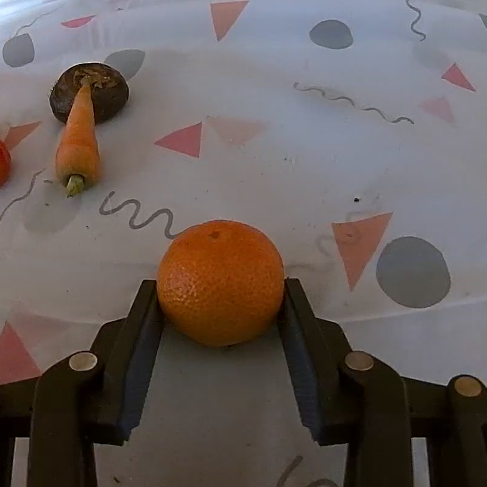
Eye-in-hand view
### will need to grip the tangerine, how wide is it
37 millimetres

### Work out whether the tangerine or the tablecloth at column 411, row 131 is the more distant one.
the tablecloth

